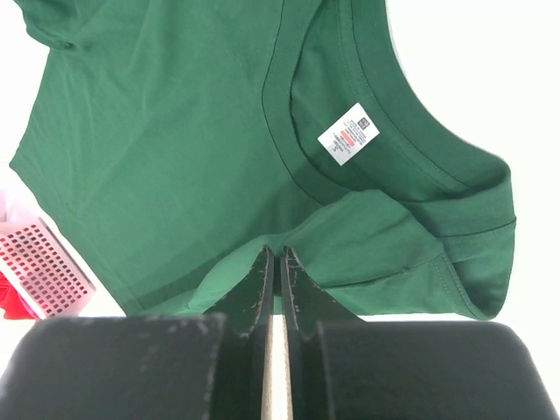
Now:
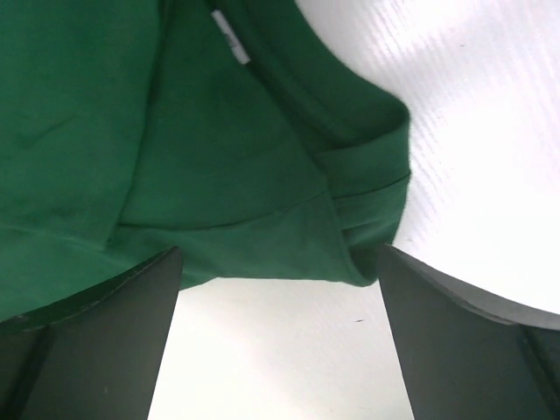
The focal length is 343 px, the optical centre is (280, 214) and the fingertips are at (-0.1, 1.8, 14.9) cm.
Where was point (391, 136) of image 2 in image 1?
[492, 192]
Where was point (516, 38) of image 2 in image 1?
out of view
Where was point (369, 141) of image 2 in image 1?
[472, 195]
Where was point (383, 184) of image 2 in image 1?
[489, 228]
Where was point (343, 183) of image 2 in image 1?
[450, 225]
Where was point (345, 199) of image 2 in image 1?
[453, 238]
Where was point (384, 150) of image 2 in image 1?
[486, 202]
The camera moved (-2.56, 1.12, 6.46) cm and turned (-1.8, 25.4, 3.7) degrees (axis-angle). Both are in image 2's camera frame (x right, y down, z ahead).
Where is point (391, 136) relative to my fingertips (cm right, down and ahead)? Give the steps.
Match in image 1: (492, 192)
Lens distortion: small
With the camera's turn undone = (492, 192) rotated by (1.8, -25.4, -3.7) degrees = (317, 178)
Parallax in x = 317 − 391 = -74 px
Pixels from centre = 317 − 280 = 37 px
Depth = (focal length × move right − pixels from centre × move ahead) ÷ parallax = (343 × (-2.56) − 37 × 6.46) ÷ (-74) = (-878.08 − 239.02) ÷ (-74) = -1117.1 ÷ (-74) = 15.1 cm
Right of the camera = (x − centre x) × depth ÷ focal length = (391 − 280) × 15.1 ÷ 343 = 4.9 cm
Down from the camera = (y − centre y) × depth ÷ focal length = (136 − 214) × 15.1 ÷ 343 = -3.4 cm
Offset = (right, down, depth) − fingertips = (4.9, -3.4, 15.1) − (-0.1, 1.8, 14.9) = (5.0, -5.2, 0.2) cm
Between the fingers? no
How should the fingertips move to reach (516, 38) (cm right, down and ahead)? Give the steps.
Match in image 1: out of view, so can't triangulate
Depth ≈ 13.8 cm
Right of the camera ≈ 9.6 cm
Down from the camera ≈ -7.2 cm
Offset = (right, down, depth) − fingertips = (9.6, -7.2, 13.8) − (-0.1, 1.8, 14.9) = (9.7, -9.0, -1.1) cm
Between the fingers? no
